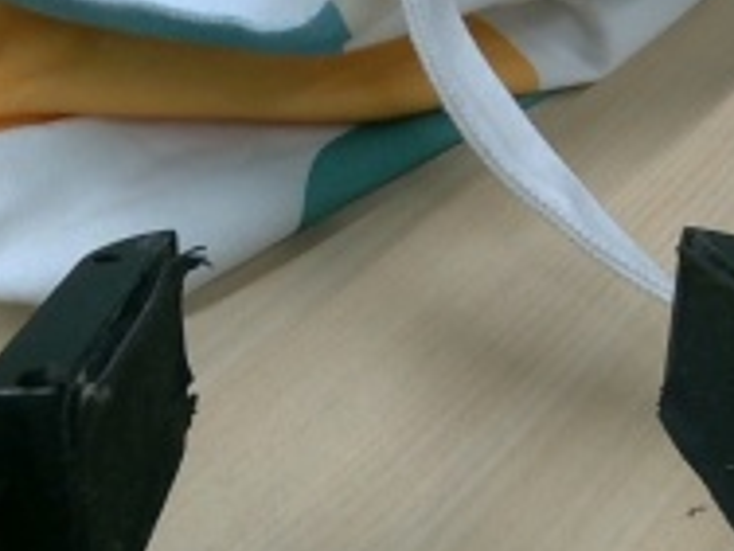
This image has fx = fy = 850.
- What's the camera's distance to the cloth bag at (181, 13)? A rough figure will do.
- Around 16 centimetres
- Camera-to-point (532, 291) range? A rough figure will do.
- Around 19 centimetres
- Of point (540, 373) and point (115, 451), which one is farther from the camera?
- Point (540, 373)
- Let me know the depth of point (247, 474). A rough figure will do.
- Around 17 centimetres
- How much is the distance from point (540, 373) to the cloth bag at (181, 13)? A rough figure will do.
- Around 10 centimetres
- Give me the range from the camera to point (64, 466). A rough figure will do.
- Around 7 centimetres
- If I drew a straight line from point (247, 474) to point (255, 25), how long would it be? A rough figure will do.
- Around 9 centimetres
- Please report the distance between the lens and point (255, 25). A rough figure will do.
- Around 17 centimetres
